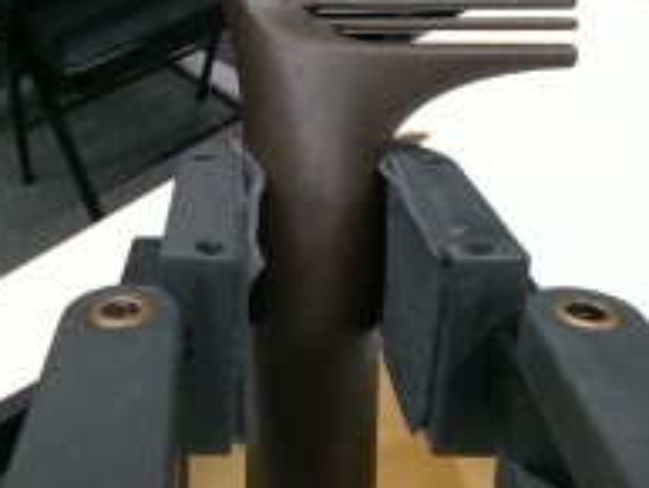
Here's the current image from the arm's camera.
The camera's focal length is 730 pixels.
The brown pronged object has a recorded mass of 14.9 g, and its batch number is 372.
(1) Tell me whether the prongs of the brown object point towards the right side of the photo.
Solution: Yes, they do
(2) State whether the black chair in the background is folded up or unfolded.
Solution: Unfolded
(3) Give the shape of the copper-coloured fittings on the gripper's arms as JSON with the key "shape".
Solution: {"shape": "round"}
(4) Am I right that the comb at (x=341, y=52) is closer to the camera than point (x=606, y=153), or not? Answer yes or no.
Solution: yes
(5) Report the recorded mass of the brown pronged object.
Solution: 14.9 g
